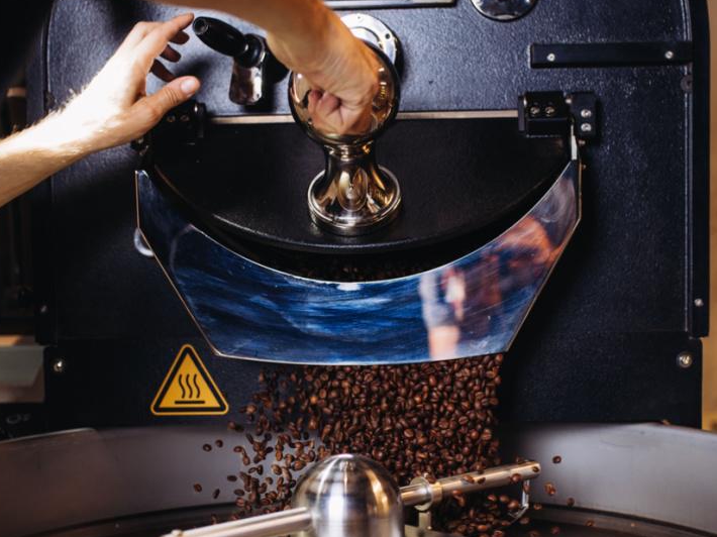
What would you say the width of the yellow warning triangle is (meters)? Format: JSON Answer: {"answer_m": 0.08}
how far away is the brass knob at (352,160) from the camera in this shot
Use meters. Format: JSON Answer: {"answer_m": 1.73}
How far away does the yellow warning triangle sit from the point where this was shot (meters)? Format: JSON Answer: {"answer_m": 1.90}
